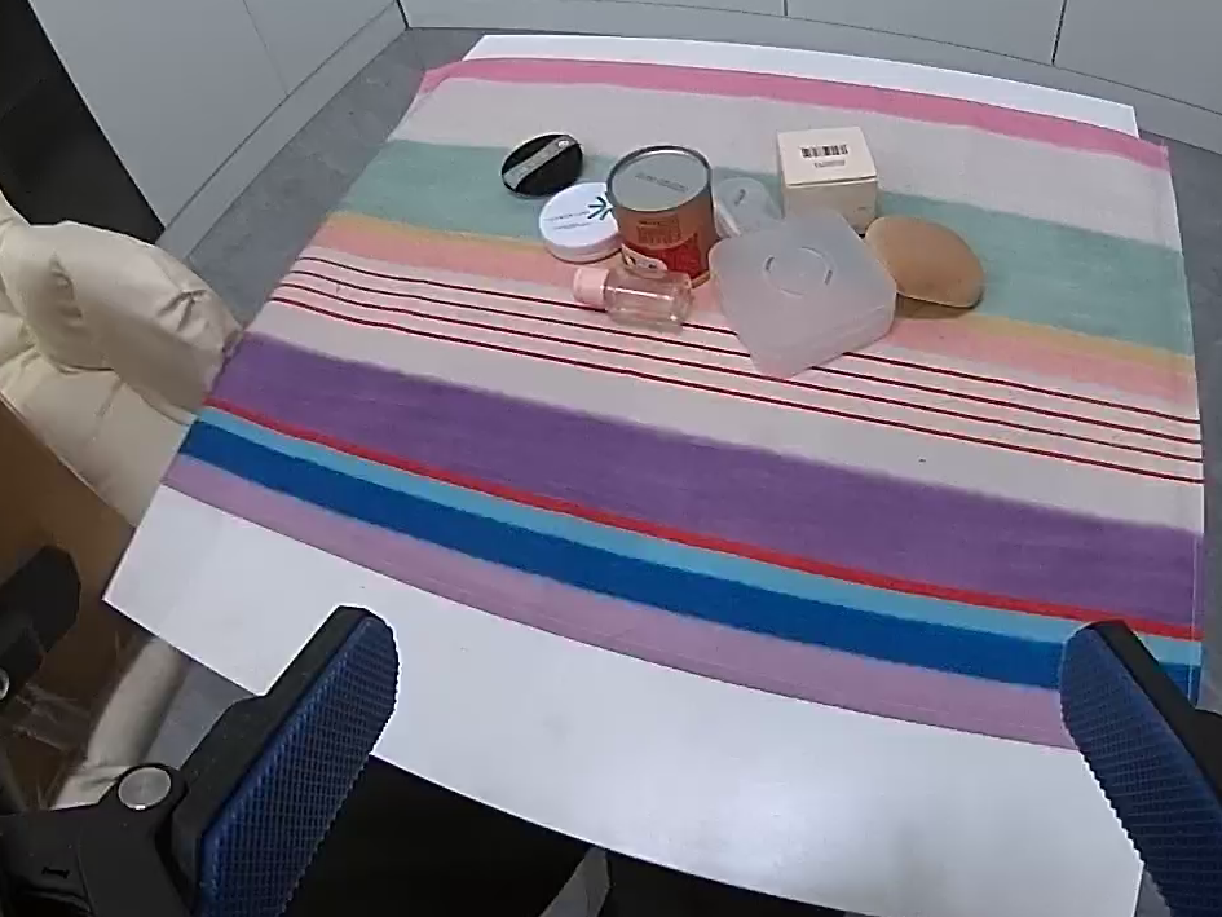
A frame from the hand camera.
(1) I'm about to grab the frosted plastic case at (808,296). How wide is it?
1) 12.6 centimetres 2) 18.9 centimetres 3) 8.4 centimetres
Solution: 3) 8.4 centimetres
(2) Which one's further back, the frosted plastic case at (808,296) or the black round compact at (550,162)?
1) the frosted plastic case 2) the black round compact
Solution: 2) the black round compact
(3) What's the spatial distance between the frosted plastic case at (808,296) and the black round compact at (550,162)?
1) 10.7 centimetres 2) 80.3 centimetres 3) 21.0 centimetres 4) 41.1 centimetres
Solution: 3) 21.0 centimetres
